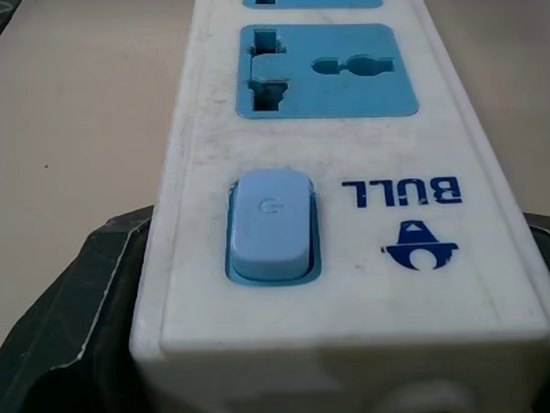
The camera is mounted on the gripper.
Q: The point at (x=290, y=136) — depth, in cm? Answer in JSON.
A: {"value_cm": 8}
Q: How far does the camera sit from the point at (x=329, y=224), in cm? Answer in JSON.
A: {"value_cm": 7}
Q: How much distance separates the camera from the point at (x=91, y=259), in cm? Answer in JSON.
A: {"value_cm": 7}
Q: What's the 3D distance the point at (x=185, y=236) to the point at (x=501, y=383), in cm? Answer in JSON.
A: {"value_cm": 4}
